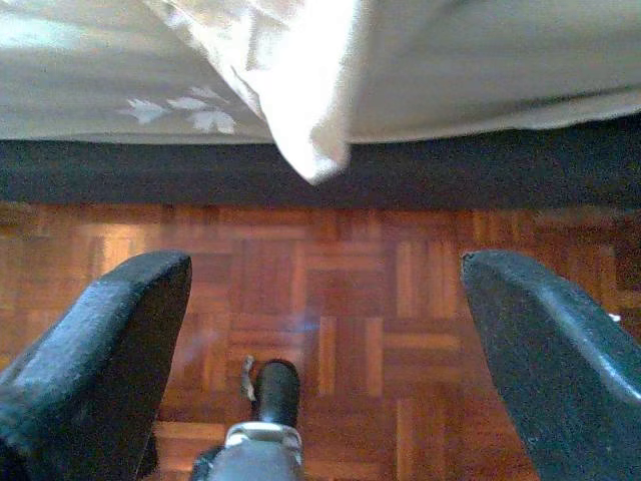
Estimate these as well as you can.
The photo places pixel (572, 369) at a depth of six centimetres.
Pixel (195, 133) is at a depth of forty-two centimetres.
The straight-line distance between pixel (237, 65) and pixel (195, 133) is twenty-two centimetres.
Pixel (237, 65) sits twenty-two centimetres from the camera.
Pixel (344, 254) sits sixty-nine centimetres from the camera.
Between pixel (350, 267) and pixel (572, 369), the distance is sixty-three centimetres.
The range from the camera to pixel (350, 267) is sixty-nine centimetres.
